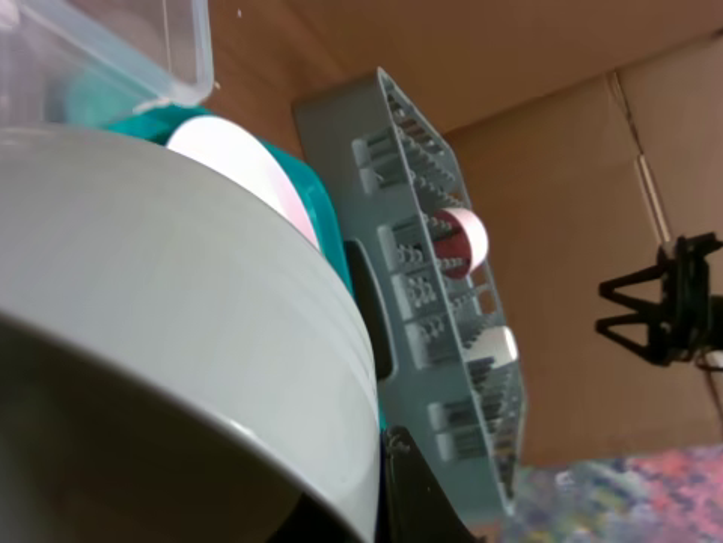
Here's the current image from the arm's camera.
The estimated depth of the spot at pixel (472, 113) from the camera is 105.6 cm.
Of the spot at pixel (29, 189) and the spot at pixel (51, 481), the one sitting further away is the spot at pixel (51, 481).
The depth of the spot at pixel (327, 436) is 6.4 cm.
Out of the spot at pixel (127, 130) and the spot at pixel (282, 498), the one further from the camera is the spot at pixel (127, 130).
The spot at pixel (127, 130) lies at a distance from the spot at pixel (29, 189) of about 25.0 cm.
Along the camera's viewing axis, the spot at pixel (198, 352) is 5.5 cm out.
